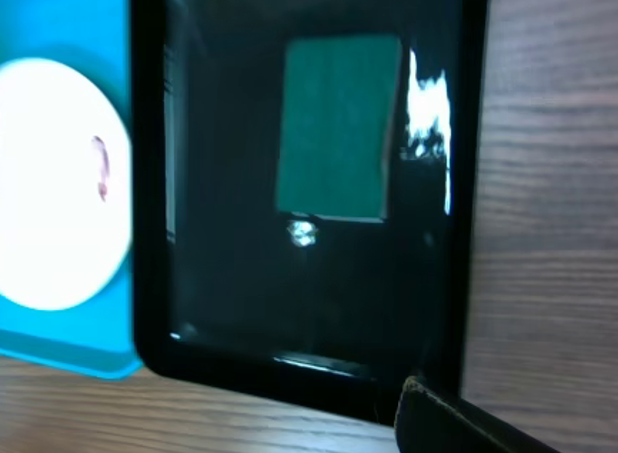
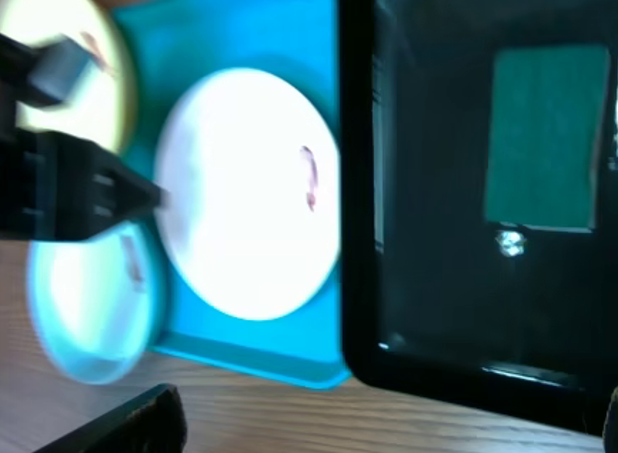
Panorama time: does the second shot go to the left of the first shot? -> yes
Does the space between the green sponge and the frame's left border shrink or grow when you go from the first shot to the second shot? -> grow
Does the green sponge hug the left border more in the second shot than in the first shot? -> no
